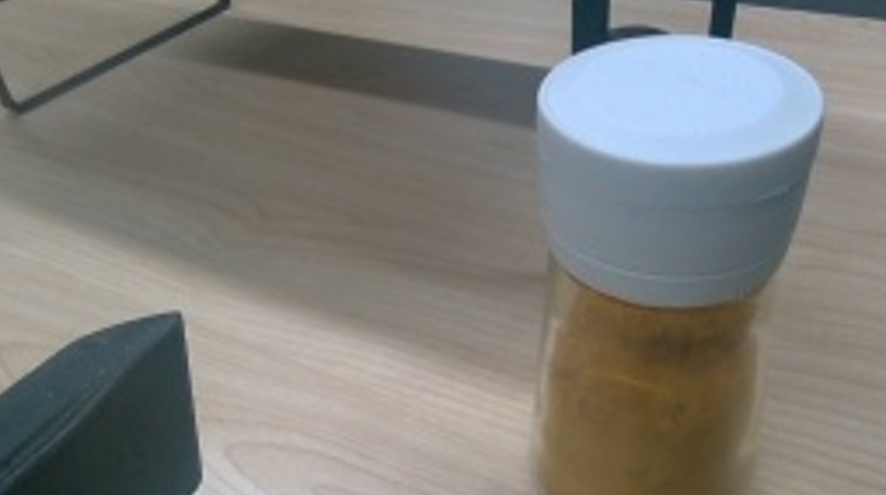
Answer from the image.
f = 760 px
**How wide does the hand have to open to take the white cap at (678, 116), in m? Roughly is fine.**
~0.06 m

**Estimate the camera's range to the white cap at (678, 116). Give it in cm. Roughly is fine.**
~17 cm

